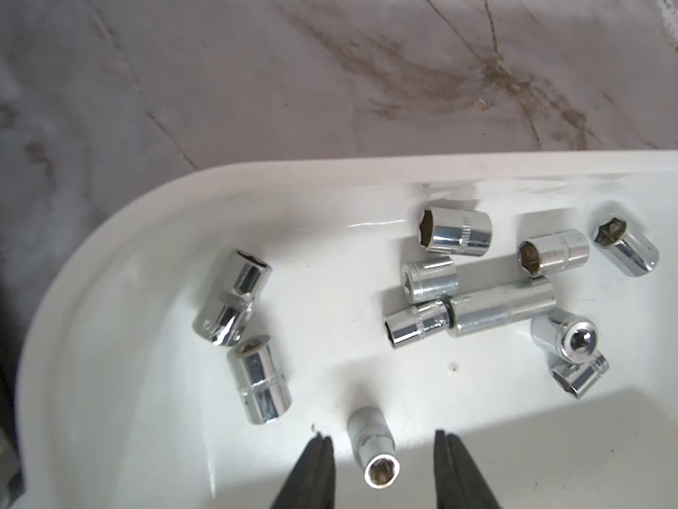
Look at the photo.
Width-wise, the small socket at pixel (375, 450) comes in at 1.6 cm.
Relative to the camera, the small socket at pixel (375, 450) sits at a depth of 13.3 cm.
